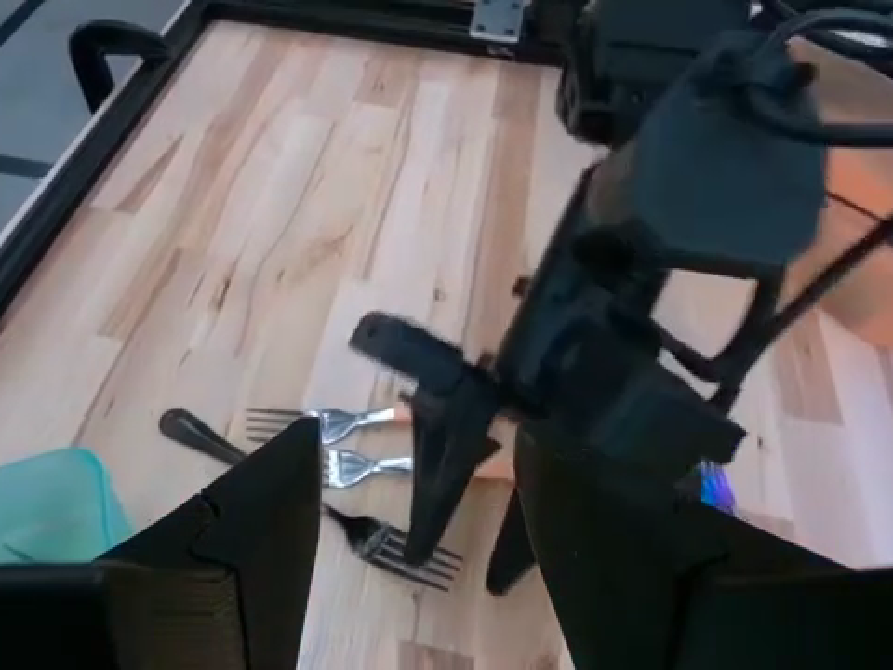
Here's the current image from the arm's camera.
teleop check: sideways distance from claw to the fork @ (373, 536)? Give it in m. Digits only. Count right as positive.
-0.006
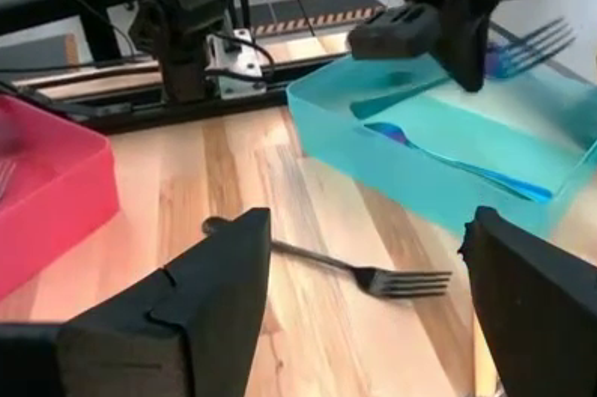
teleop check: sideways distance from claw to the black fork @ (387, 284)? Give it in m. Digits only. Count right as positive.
0.037
